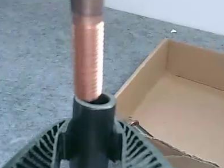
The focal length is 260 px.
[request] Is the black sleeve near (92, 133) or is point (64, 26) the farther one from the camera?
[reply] point (64, 26)
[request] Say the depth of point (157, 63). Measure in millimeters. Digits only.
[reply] 311
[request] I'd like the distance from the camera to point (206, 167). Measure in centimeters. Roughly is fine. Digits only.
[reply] 19
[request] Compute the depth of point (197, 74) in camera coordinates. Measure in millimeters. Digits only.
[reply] 325
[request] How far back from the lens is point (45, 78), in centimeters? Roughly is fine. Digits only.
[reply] 34
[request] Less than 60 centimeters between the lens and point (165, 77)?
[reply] Yes.
